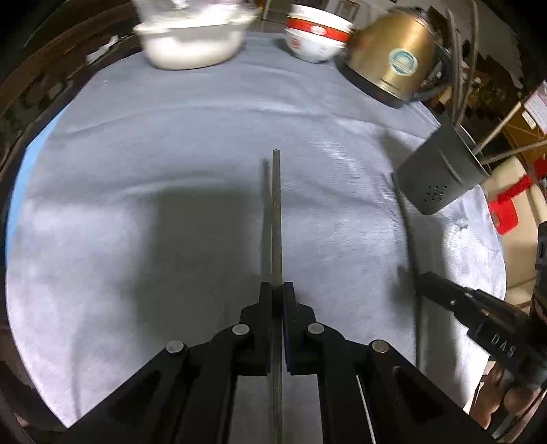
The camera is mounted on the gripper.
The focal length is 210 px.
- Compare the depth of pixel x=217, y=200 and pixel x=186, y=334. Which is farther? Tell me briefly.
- Pixel x=217, y=200, by depth.
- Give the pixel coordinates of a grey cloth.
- x=171, y=154
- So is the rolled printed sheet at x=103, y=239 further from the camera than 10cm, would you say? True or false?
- This photo doesn't show any rolled printed sheet.
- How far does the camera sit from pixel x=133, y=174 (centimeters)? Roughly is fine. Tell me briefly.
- Estimated at 12cm.
